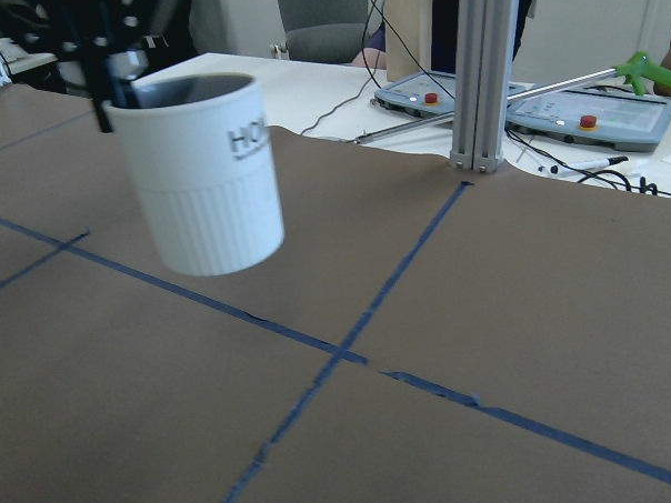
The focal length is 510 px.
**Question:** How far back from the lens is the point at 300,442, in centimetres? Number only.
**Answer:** 38.9

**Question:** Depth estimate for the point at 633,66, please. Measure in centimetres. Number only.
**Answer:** 105.9

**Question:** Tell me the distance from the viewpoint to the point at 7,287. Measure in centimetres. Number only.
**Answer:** 58.1

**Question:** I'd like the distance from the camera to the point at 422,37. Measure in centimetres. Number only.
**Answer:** 129.6

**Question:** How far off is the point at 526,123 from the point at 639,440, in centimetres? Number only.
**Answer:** 77.4

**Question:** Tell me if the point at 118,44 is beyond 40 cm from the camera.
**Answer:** no

